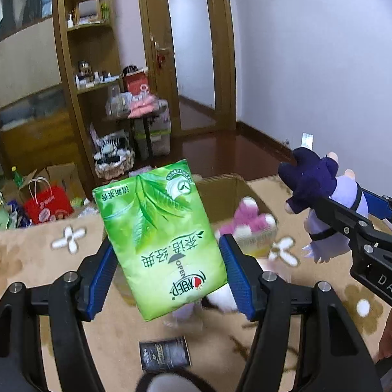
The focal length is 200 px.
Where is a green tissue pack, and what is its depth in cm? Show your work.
Location: (161, 237)
Edge pixels: (116, 257), (209, 222)
Apparent size = sqrt((209 - 116)**2 + (257 - 222)**2) = 99 px
Physical size ~ 4.8 cm
Depth = focal length * physical size / apparent size = 200 * 4.8 / 99 = 9.7 cm
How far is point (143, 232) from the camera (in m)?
0.089
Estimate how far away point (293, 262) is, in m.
0.293
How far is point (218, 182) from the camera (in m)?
0.355
